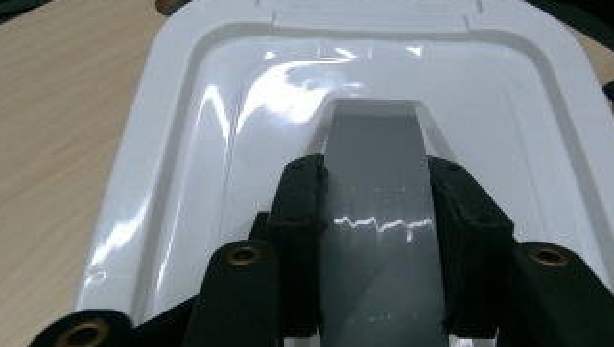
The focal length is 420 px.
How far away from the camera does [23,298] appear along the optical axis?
0.897 feet

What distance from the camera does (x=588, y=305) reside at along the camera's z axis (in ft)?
0.192

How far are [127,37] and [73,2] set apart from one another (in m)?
0.080

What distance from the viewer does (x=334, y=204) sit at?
3.82 inches

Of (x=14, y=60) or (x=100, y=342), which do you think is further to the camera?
(x=14, y=60)

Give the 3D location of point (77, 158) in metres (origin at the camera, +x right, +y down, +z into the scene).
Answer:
(-0.172, -0.012, 0.325)

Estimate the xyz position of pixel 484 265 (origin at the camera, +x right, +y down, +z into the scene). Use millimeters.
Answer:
(34, 18, 77)

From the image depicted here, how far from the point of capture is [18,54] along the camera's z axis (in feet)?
1.261

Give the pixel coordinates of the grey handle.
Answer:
(380, 257)

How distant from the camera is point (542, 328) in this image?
0.059 meters

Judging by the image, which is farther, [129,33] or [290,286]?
[129,33]

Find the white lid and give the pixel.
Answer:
[167, 150]

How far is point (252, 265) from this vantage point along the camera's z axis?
0.072 meters

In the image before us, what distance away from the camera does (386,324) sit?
3.27 inches

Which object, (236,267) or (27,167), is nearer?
(236,267)

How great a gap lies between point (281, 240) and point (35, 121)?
13.49 inches

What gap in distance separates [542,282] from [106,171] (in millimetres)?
315

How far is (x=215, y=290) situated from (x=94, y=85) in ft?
1.151

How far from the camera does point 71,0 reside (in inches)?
16.51
